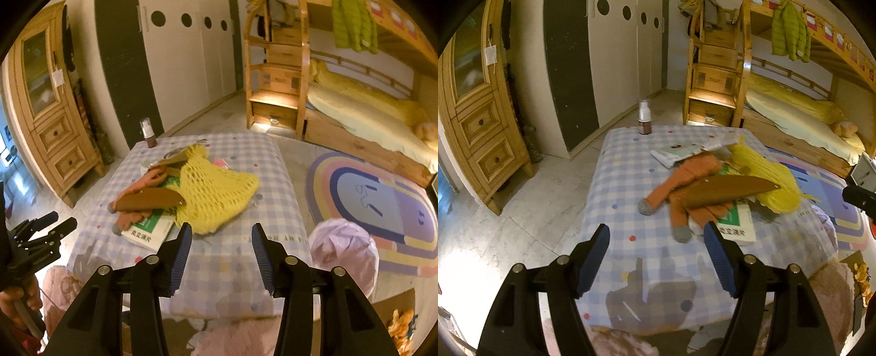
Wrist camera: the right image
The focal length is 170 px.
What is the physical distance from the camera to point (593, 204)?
27.7 cm

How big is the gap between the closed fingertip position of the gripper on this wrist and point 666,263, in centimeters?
9.4

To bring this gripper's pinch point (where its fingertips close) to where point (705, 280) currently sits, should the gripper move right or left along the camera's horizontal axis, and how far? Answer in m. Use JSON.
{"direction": "right", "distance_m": 0.061}

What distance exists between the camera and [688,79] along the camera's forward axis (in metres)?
1.153

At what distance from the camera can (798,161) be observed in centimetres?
112.1

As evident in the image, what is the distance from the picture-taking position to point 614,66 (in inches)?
45.14

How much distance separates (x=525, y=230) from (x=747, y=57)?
1.826m

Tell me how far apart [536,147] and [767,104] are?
1904 millimetres

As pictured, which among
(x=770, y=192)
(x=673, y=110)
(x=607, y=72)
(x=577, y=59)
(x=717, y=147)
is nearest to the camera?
(x=770, y=192)

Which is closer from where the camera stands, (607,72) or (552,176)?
(552,176)

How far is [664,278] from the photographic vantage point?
0.183 m

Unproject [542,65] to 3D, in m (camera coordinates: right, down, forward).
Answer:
(-0.650, -0.677, 0.606)

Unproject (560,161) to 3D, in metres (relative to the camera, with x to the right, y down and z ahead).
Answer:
(-0.701, -0.174, 1.081)

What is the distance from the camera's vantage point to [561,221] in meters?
0.731

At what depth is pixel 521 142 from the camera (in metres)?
0.786

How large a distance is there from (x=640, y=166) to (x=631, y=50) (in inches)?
63.15

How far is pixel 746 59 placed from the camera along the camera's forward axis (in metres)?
0.857

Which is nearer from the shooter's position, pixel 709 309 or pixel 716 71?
pixel 709 309

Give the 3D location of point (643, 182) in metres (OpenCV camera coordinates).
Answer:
(-0.025, -0.006, 0.306)

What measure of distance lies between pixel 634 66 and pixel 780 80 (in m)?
2.207

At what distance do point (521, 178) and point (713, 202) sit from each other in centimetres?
130.3

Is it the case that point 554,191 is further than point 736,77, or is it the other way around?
point 736,77

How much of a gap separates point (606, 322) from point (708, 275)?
13.8cm

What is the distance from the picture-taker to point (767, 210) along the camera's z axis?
0.254 metres

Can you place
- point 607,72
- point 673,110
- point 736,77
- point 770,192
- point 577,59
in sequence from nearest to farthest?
1. point 770,192
2. point 577,59
3. point 607,72
4. point 736,77
5. point 673,110

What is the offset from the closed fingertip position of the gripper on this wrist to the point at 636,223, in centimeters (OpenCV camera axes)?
(-2.9, 2.1, 11.2)

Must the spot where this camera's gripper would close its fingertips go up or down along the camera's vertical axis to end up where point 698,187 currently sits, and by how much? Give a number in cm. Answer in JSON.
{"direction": "up", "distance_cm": 3.1}
